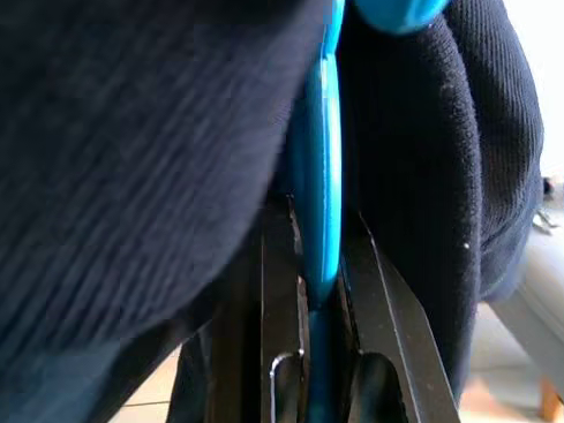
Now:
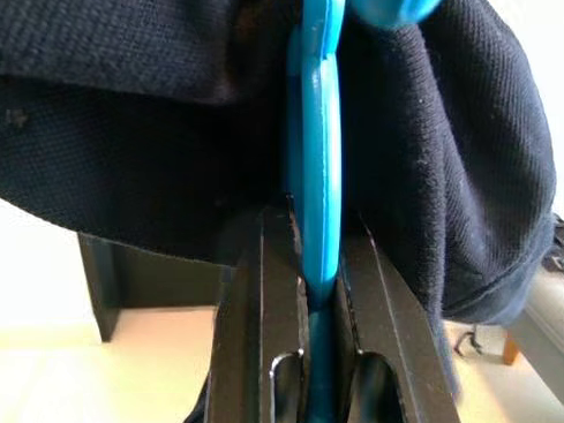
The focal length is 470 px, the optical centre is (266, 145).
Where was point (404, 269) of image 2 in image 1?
on the gripper
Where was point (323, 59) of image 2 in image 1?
moved
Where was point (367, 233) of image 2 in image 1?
on the gripper
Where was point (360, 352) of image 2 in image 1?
on the gripper
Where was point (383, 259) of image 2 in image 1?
on the gripper
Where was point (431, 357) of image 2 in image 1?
on the gripper
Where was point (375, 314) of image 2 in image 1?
on the gripper
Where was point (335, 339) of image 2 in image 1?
on the gripper
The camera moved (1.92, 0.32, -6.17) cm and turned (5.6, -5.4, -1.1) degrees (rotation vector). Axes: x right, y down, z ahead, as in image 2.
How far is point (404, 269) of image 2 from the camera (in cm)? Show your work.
Same point in image 1: it moves with the camera, so can't triangulate
Estimated depth ≈ 9.1 cm
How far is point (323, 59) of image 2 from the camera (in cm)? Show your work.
Same point in image 1: it moved, so can't triangulate
Estimated depth ≈ 6.9 cm
